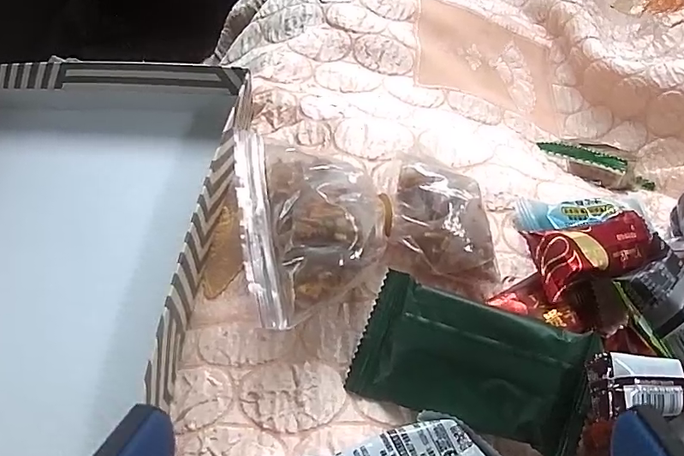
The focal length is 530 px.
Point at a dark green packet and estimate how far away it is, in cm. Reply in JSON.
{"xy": [433, 349], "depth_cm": 20.5}
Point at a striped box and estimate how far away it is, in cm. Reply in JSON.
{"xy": [38, 75], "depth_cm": 26.4}
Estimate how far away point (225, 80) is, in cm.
27.5
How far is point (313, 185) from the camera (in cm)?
21.6
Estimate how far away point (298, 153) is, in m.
0.228
